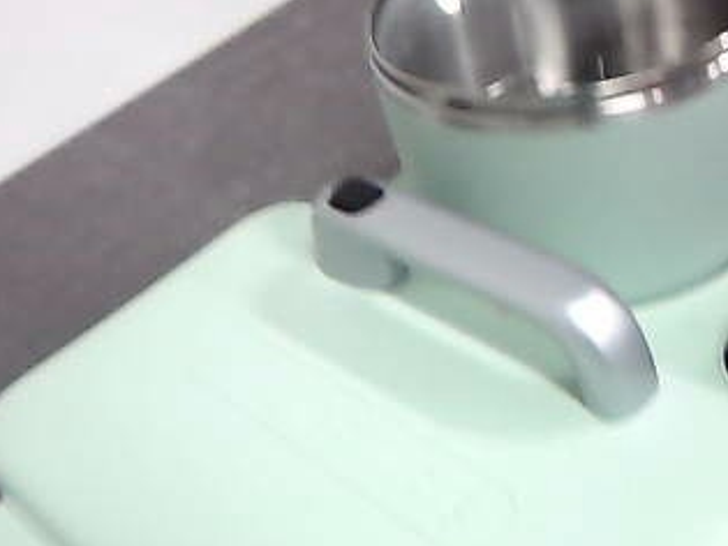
Input: What is the true 3D distance from the spot at (x=137, y=514) to the spot at (x=299, y=544)? [metres] No need to be exact.
Output: 0.06
Input: please estimate depth for the spot at (x=299, y=544)
[metres] No need to be exact.
Output: 0.31
Input: depth of the spot at (x=350, y=357)
[metres] No need to be exact.
Output: 0.37
